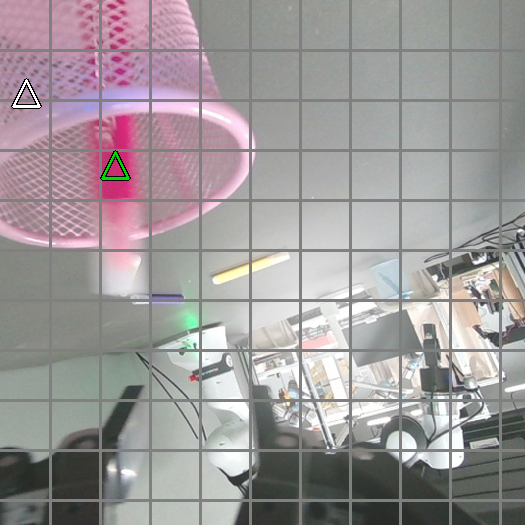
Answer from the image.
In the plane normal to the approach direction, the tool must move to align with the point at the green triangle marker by two centimetres left and ten centimetres up.
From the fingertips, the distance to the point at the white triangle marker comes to thirteen centimetres.
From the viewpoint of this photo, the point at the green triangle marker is thirteen centimetres away.
